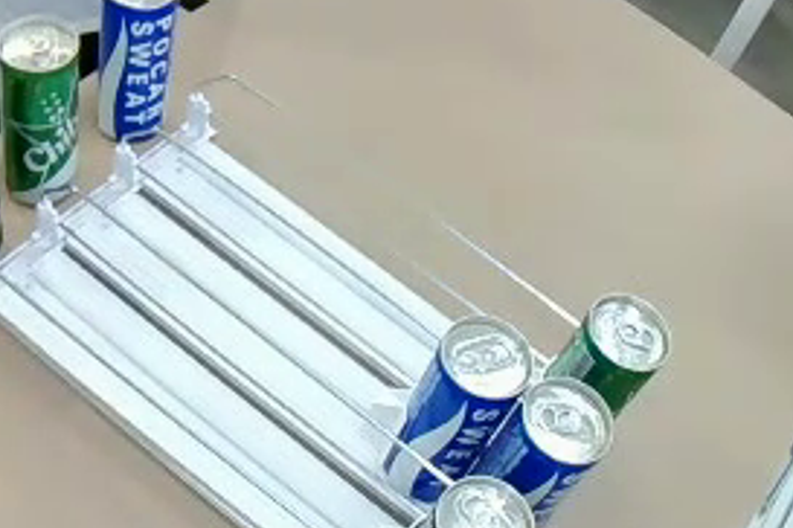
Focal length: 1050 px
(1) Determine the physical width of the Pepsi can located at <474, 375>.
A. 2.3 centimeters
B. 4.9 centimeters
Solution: B
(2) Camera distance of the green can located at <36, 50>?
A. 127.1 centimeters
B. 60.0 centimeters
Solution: B
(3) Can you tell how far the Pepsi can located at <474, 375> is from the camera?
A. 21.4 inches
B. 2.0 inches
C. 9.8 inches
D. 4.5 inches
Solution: A
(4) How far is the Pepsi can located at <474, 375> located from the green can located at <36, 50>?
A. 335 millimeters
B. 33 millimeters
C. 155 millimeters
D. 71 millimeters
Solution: A
